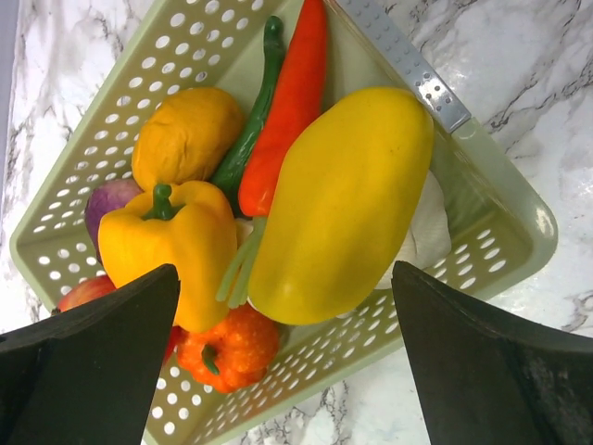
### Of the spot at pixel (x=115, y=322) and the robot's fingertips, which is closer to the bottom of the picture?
the spot at pixel (x=115, y=322)

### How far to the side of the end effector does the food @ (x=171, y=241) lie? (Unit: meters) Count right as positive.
-0.057

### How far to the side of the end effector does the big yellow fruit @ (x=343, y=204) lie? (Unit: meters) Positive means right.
0.024

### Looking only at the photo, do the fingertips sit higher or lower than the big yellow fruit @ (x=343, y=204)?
lower

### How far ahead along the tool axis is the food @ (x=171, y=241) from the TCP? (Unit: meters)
0.029

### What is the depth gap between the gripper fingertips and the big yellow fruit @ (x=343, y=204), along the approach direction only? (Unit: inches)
0.7

